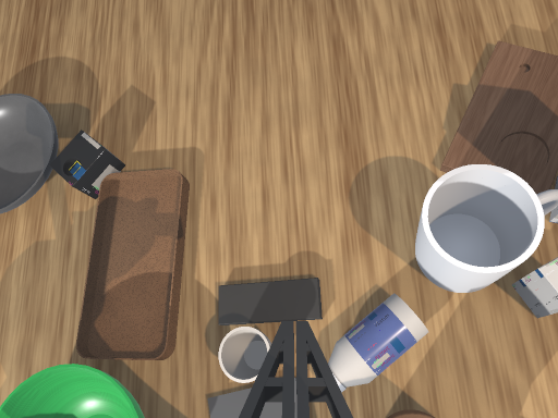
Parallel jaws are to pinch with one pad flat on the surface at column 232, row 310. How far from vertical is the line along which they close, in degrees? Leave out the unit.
0

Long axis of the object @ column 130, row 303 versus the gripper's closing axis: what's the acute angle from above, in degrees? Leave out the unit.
89

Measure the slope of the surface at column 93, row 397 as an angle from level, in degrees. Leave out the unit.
38

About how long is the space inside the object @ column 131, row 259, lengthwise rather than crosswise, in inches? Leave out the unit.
9

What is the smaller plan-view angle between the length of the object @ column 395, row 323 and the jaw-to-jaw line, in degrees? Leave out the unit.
38

